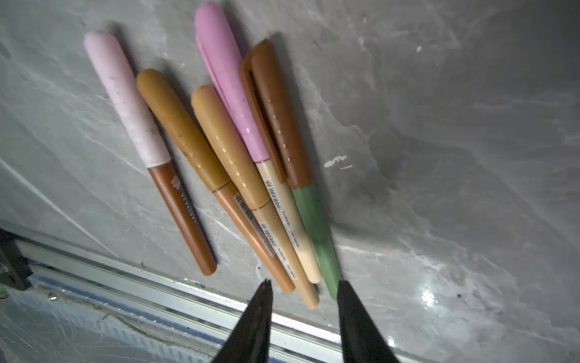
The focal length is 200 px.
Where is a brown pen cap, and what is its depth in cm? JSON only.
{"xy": [260, 71], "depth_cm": 7.7}
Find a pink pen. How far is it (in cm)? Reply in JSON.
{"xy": [214, 35], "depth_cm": 7.6}
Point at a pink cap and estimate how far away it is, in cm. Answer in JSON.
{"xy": [105, 53], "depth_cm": 8.9}
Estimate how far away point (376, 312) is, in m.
0.138
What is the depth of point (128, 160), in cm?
12.6
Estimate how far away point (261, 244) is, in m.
0.119
